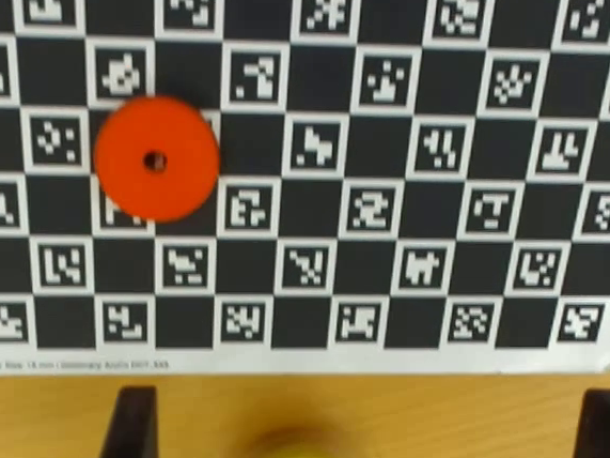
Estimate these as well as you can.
Taking the round orange block at <155, 143> as reference, does the checkered board at <435, 69> lie to the right or left of it in the picture?
Answer:
Right.
If the checkered board at <435, 69> is your reference, is the round orange block at <155, 143> up or down in this image?
Answer:
Down.
Can you tell me if the round orange block at <155, 143> is too wide for a gripper that opens to 5 cm?
Answer:
Nope.
